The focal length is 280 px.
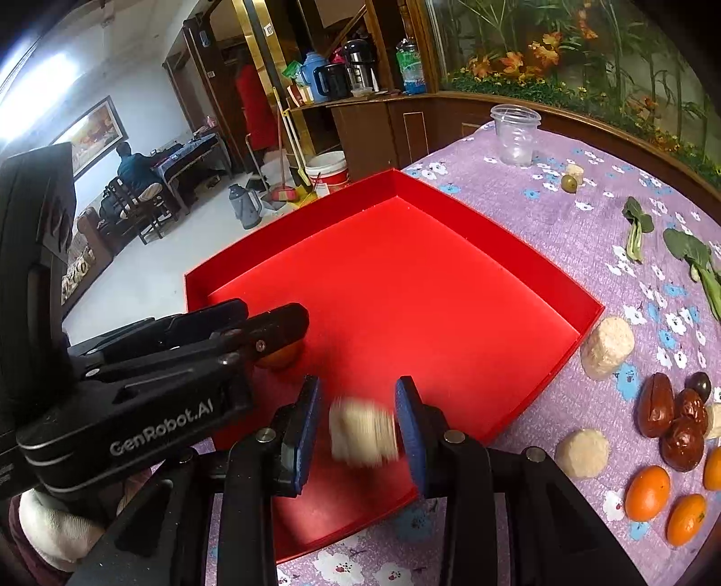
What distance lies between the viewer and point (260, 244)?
0.24m

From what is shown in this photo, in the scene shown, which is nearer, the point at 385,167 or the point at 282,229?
the point at 282,229

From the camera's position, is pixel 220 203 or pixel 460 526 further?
pixel 220 203

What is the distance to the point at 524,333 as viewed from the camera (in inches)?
6.31

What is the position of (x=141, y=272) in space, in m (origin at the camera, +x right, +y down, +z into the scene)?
(-2.215, -0.393, 2.201)

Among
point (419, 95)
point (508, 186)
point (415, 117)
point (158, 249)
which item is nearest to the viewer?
point (508, 186)

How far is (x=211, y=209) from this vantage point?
260.5 centimetres

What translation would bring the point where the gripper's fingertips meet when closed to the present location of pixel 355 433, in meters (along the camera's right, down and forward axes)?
(-0.001, 0.025, 0.001)

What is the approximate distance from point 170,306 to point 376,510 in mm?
2065

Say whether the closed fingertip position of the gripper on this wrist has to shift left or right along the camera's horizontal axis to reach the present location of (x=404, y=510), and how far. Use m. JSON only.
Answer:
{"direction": "right", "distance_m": 0.024}

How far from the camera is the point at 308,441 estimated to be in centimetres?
8.2

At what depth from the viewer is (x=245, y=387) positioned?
0.245 ft

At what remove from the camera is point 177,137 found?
305.8 cm

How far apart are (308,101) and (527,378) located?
1.94 meters

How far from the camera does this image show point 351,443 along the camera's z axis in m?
0.13

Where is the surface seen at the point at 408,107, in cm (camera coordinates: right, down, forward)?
(26.1, -100.9, 108.7)

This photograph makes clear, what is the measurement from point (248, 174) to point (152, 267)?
5.496ft

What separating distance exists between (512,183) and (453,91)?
116.0 centimetres

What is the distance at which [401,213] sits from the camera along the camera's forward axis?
0.855 feet

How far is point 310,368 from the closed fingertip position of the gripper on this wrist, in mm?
58

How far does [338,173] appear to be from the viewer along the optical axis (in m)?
1.67

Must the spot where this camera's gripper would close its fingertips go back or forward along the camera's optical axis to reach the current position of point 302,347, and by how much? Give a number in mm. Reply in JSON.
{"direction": "forward", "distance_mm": 59}

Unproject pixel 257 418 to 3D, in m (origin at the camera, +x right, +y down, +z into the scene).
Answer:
(-0.064, 0.069, 0.162)

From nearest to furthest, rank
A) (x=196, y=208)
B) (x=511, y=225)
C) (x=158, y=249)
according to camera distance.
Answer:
1. (x=511, y=225)
2. (x=158, y=249)
3. (x=196, y=208)

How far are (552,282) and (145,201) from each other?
357.2cm

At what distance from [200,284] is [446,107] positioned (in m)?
1.38
